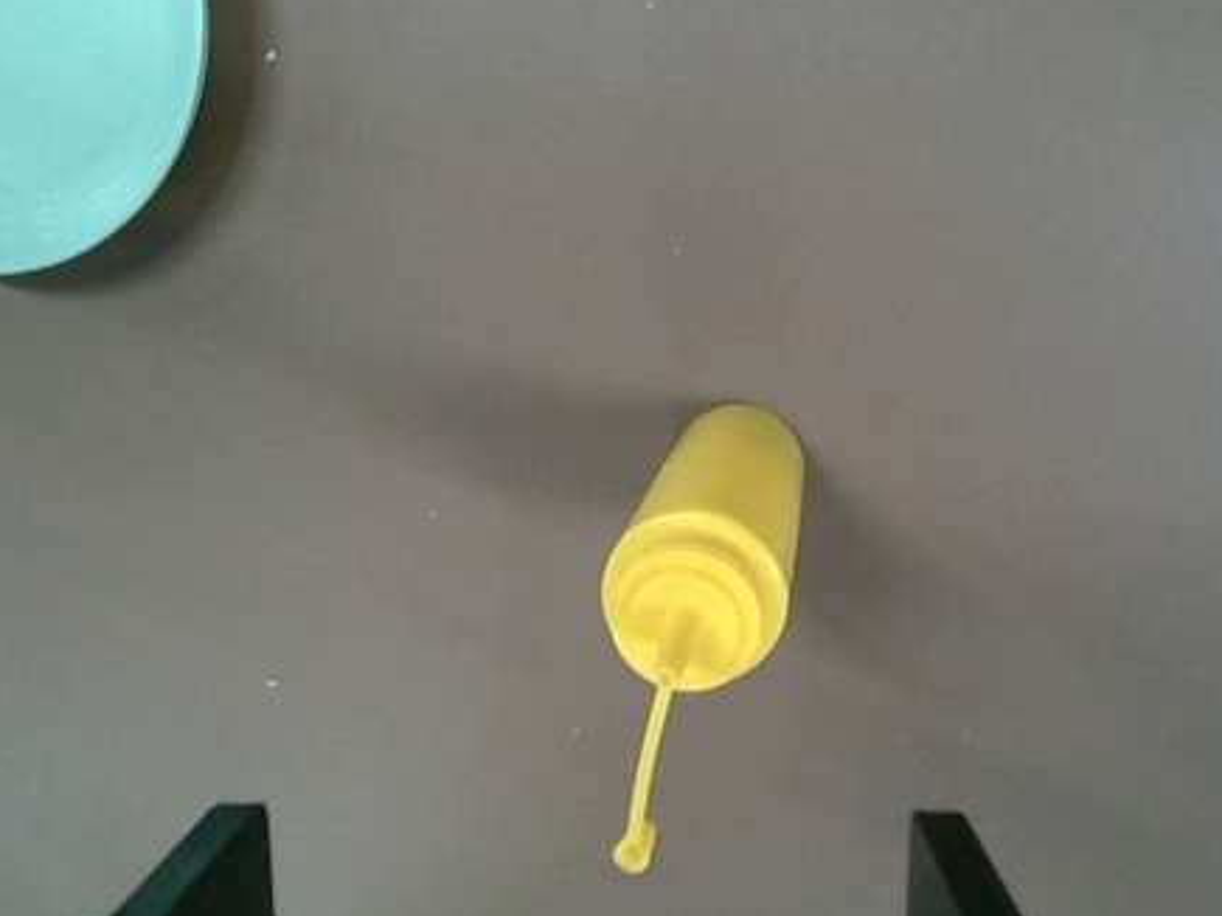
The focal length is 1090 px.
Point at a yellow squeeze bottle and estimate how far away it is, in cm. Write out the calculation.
Position in the image: (700, 568)
Opposite edges: (602, 587), (746, 670)
Size in pixels = √((746 − 602)² + (670 − 587)²) = 166 px
True size ≈ 4.1 cm
Depth = focal length × true size ÷ size in pixels = 1090 × 4.1 ÷ 166 = 26.9 cm
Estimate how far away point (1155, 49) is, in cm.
35.2
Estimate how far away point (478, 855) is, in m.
0.474
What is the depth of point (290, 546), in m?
0.449
